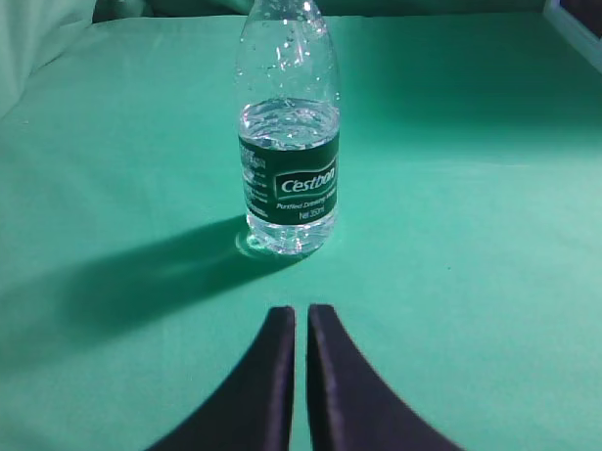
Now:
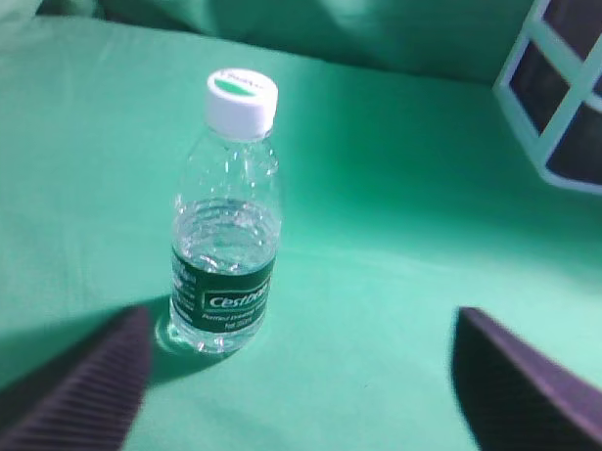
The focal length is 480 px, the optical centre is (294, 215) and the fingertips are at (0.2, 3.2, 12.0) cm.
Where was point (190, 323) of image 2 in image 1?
[266, 219]
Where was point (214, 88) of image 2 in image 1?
out of view
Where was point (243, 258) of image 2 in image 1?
[307, 135]
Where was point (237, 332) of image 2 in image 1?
[311, 226]
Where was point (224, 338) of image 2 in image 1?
[301, 234]
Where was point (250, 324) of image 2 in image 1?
[323, 216]
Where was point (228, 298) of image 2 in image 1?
[298, 181]
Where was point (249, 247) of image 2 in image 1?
[311, 124]
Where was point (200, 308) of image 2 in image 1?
[273, 198]
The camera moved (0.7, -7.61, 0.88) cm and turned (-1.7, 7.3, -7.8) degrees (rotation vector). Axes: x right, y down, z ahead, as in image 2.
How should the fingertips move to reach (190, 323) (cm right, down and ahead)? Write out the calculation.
Same point in image 1: (266, 219)
Lens distortion: small
With the camera's turn undone = (266, 219) rotated by (1.7, -7.3, 7.8) degrees = (205, 197)
Shift in y = 197 - 323 = -126 px
Pixels from centre = 197 - 215 = -18 px
Depth = (focal length × move down - pixels from centre × move ahead) / shift = (480 × (-7.61) - (-18) × 0.88) / (-126) = (-3652.8 - (-15.84)) / (-126) = -3636.96 / (-126) = 28.9 cm
Right of the camera = (x - centre x) × depth / focal length = (190 - 294) × 28.9 / 480 = -6.3 cm
Down from the camera = (y - centre y) × depth / focal length = (323 - 215) × 28.9 / 480 = 6.5 cm
From the fingertips = (right, down, depth) - fingertips = (-6.3, 6.5, 28.9) - (0.2, 3.2, 12.0) = (-6.5, 3.3, 16.9) cm
Would closing now pinch that exact spot? no
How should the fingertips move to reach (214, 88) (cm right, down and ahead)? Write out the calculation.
Same point in image 1: out of view, so can't triangulate
Estimated depth ≈ 21.5 cm
Right of the camera = (x - centre x) × depth / focal length = (214 - 294) × 21.5 / 480 = -3.6 cm
Down from the camera = (y - centre y) × depth / focal length = (88 - 215) × 21.5 / 480 = -5.7 cm
From the fingertips = (right, down, depth) - fingertips = (-3.6, -5.7, 21.5) - (0.2, 3.2, 12.0) = (-3.8, -8.9, 9.5) cm
Would closing now pinch that exact spot? no
